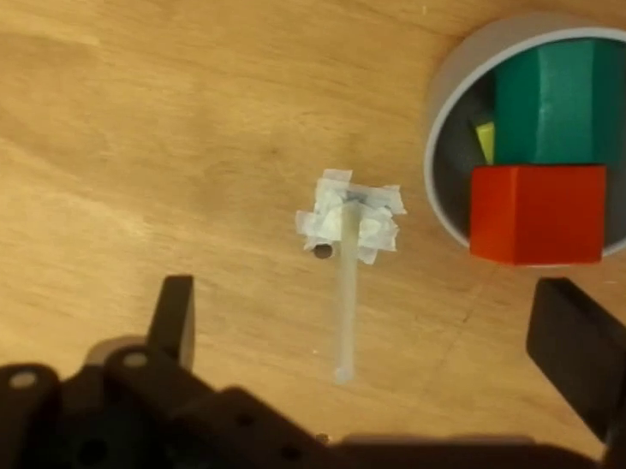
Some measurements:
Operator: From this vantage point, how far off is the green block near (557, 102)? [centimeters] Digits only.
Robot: 20.1
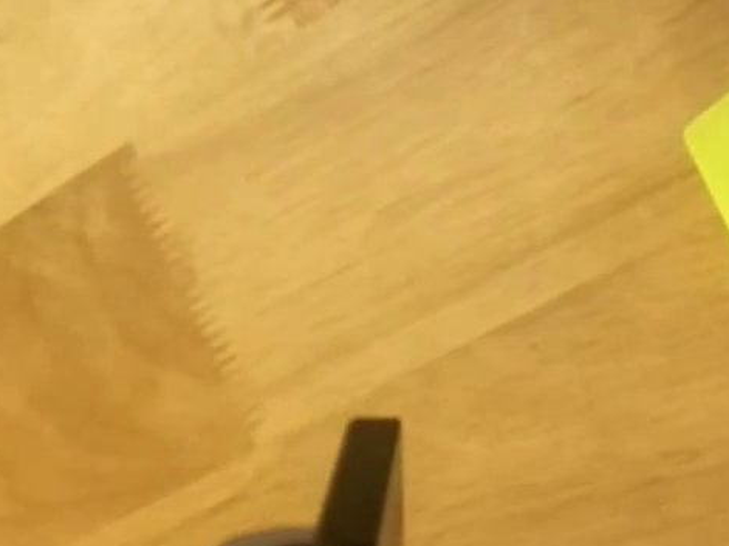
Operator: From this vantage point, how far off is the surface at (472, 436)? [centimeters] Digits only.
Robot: 24.6
